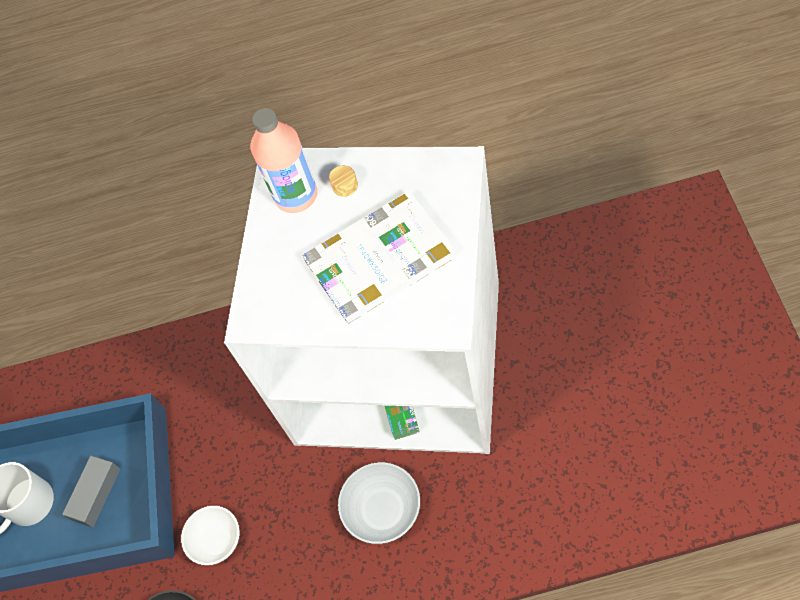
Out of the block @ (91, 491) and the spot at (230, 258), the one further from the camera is the spot at (230, 258).
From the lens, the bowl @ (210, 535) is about 5.5 feet away.
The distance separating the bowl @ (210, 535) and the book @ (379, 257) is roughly 2.0 feet.
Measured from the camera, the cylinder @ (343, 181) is 4.7 feet away.
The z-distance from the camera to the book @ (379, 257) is 4.5 feet.
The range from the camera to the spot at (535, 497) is 5.3 feet.
